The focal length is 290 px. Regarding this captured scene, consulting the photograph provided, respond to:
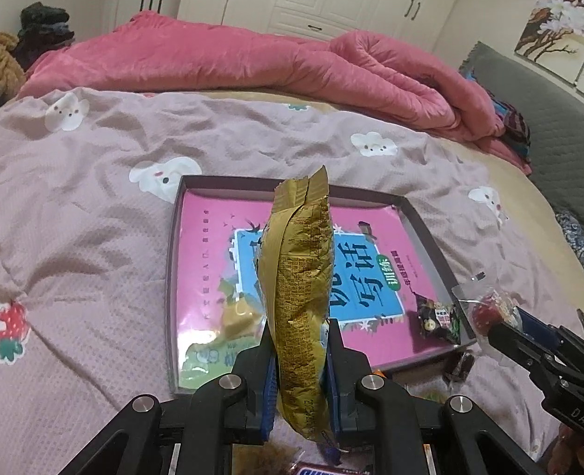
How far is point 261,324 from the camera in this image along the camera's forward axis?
8.10 inches

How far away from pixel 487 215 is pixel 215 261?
1.533 ft

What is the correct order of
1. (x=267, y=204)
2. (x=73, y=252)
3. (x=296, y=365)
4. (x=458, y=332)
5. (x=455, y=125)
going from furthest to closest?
(x=455, y=125) > (x=267, y=204) > (x=458, y=332) > (x=73, y=252) > (x=296, y=365)

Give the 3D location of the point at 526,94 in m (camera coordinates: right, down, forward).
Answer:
(1.404, -0.906, 1.146)

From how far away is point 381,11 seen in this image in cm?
191.3

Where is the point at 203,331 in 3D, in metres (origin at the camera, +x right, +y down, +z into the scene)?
(-0.072, 0.074, 0.214)

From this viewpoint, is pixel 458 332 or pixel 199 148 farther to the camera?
pixel 199 148

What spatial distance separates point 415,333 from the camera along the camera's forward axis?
266 millimetres

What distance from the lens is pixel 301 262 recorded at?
0.087 metres

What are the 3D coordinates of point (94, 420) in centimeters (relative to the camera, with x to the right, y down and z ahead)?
(-14.0, 12.4, 13.4)

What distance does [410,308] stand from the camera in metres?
0.287

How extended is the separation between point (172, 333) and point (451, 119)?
1.047 meters

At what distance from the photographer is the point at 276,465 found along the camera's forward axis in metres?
0.142

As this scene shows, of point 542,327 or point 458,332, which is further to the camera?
point 458,332

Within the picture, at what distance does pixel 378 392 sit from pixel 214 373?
6.04 inches

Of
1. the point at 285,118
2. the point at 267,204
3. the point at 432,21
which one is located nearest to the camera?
the point at 267,204

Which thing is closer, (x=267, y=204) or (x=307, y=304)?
(x=307, y=304)

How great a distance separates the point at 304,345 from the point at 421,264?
0.978 ft

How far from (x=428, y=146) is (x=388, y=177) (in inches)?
10.15

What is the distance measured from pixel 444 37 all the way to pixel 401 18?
1.574 feet

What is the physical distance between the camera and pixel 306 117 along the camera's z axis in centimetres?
50.6

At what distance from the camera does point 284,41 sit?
25.96 inches

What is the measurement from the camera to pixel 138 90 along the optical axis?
486mm
